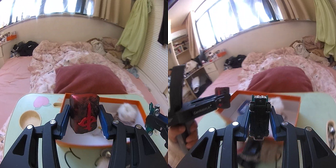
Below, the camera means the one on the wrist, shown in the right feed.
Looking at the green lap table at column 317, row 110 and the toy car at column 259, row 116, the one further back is the green lap table.
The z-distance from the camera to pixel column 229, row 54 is 1.442 m.
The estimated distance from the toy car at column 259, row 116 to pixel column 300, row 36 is 1.202 m.
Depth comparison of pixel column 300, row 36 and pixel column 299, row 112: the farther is pixel column 300, row 36.
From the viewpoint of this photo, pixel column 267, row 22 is 0.922 m away.
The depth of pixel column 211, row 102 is 0.130 m.
